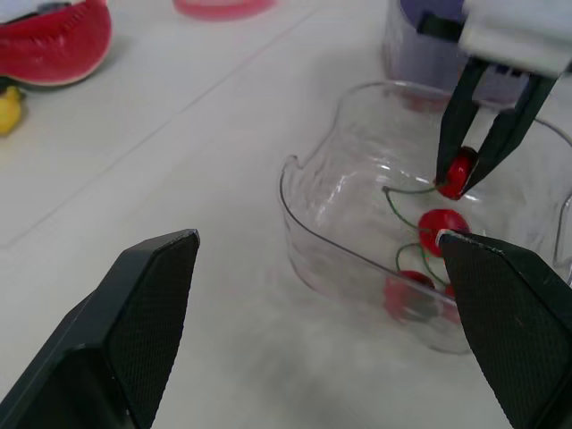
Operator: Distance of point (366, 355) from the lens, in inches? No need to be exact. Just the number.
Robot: 8
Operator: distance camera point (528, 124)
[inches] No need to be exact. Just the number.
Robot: 7
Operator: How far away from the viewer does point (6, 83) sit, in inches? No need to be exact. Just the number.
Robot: 15
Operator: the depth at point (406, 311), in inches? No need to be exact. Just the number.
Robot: 8
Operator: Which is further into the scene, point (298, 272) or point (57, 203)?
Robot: point (57, 203)
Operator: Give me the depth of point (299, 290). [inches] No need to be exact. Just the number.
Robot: 9
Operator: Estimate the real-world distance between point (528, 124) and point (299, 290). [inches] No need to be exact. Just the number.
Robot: 6
